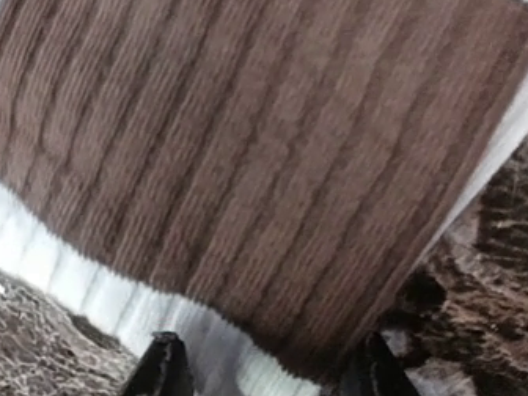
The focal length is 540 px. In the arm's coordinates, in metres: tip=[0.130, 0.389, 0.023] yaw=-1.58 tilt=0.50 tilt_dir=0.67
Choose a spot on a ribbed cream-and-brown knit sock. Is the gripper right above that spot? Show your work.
Ribbed cream-and-brown knit sock: pixel (283, 7)
Where the gripper would land: (279, 350)
Offset right in the image ~ 0.001 m
Offset up in the image ~ 0.054 m
Image right, in the arm's axes = (cos(yaw), sin(yaw)) = (cos(-1.58), sin(-1.58)) = (-0.009, -1.000)
Image up, in the arm's axes = (-sin(yaw), cos(yaw)) = (1.000, -0.009)
Move = offset right * image right + offset up * image up = 0.001 * (-0.009, -1.000) + 0.054 * (1.000, -0.009) = (0.054, -0.001) m
Goal = tip + move = (0.130, 0.389) + (0.054, -0.001) = (0.184, 0.388) m
Length of the move = sqrt(0.054**2 + (-0.001)**2) = 0.054 m
Lined up (within 0.02 m)? 0.054 >= 0.02, so no
